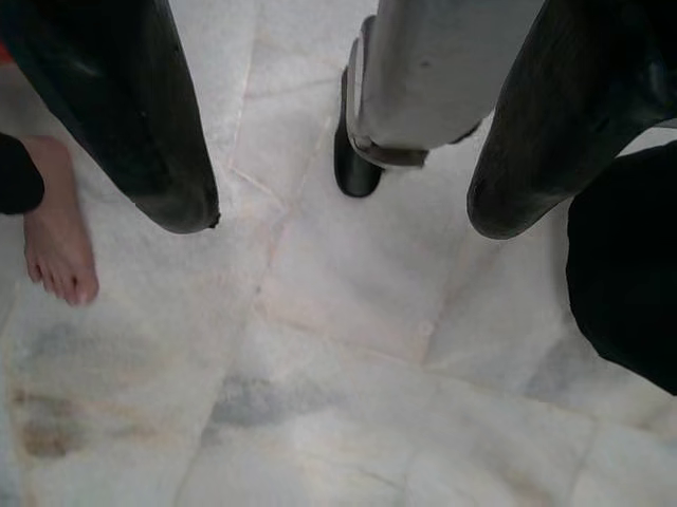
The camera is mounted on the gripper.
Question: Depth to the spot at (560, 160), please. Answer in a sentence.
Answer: The spot at (560, 160) appears at a camera distance of 0.069 metres.

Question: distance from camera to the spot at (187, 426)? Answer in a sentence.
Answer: The distance between the lens and the spot at (187, 426) is 0.619 metres.

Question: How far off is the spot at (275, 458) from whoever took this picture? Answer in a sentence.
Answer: The z-distance from the camera to the spot at (275, 458) is 0.629 metres.

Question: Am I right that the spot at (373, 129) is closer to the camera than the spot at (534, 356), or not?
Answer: Yes.

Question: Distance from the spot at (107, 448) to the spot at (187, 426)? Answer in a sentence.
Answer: Going straight from the spot at (187, 426) to the spot at (107, 448) covers 0.120 metres.

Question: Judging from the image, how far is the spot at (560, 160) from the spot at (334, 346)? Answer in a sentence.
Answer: The 3D distance between the spot at (560, 160) and the spot at (334, 346) comes to 0.580 metres.

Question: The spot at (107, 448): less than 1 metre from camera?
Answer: Yes.

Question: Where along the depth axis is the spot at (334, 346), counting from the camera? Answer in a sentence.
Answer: The spot at (334, 346) is at a depth of 0.629 metres.

